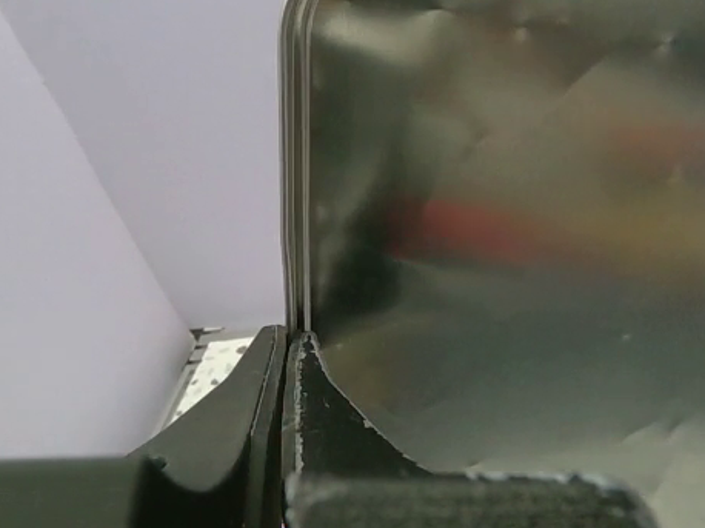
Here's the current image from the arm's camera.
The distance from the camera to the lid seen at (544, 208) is 141 millimeters.
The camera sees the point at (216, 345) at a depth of 822 millimeters.
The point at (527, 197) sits 140 millimeters from the camera.
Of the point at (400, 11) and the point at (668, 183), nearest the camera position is the point at (400, 11).
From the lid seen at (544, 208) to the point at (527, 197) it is 5 millimeters.
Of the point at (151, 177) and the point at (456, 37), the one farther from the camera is the point at (151, 177).
